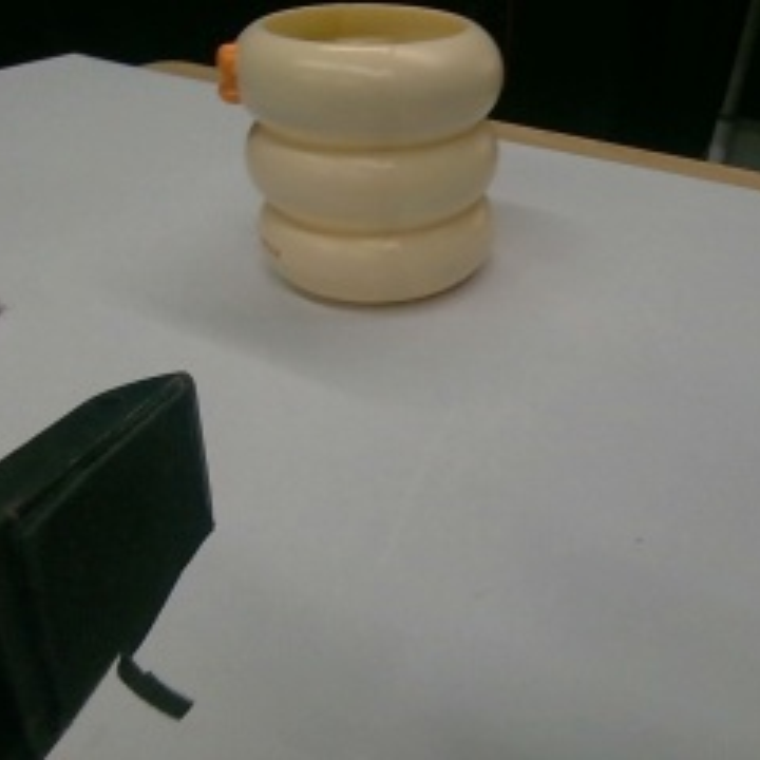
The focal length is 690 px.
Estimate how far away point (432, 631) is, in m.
0.167
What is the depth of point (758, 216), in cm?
37.4
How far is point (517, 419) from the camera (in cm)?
23.1
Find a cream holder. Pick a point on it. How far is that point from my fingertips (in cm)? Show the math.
Where the fingertips would meet: pixel (540, 419), depth ≈ 11.2 cm
Cream holder: pixel (368, 80), depth ≈ 22.7 cm
Ahead = object depth − fingertip depth = 22.7 − 11.2 = 11.5 cm
Right of the fingertips ≈ -4.8 cm
Down from the fingertips ≈ -10.5 cm
Distance = √(ahead² + right² + down²) = √(11.5² + (-4.8)² + (-10.5)²) = 16.3 cm
